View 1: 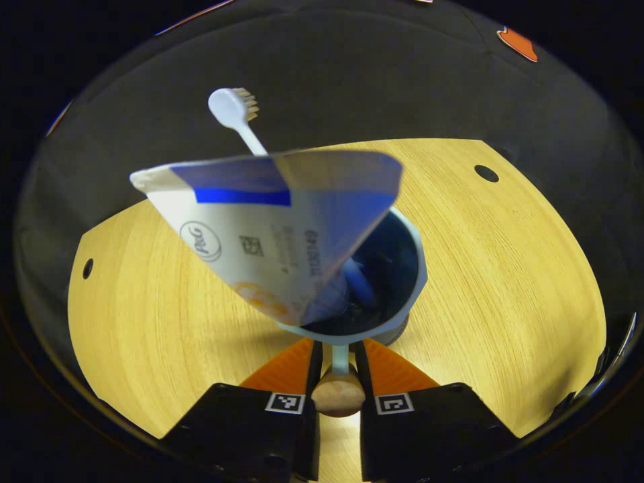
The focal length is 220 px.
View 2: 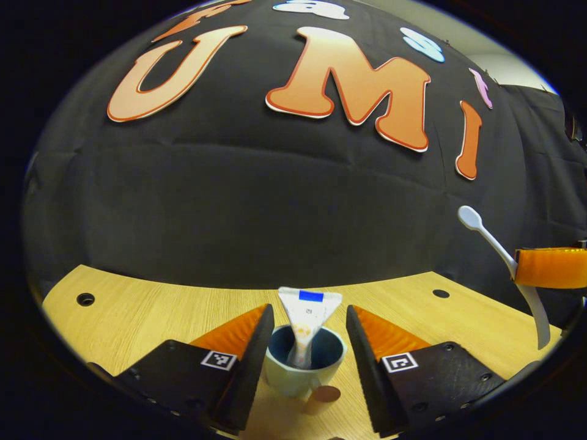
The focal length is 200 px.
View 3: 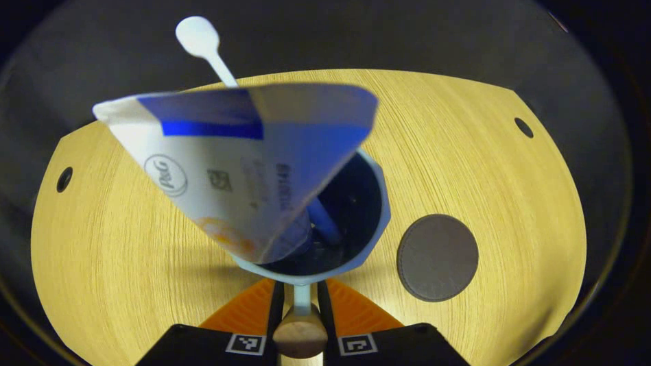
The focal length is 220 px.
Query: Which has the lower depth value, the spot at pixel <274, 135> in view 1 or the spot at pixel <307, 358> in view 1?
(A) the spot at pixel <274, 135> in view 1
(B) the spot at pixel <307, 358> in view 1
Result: B
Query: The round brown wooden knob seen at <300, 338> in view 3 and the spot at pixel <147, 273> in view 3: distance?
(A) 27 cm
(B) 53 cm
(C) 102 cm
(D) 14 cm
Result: A
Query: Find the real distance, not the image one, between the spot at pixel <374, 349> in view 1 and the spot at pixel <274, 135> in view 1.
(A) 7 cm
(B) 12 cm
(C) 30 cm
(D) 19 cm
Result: C
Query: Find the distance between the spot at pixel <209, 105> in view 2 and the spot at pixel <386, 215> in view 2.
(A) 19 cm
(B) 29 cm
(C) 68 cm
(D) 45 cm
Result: D
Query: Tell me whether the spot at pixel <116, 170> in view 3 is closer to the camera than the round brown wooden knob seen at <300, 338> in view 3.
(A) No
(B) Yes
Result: A
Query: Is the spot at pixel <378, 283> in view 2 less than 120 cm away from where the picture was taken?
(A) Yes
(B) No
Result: A
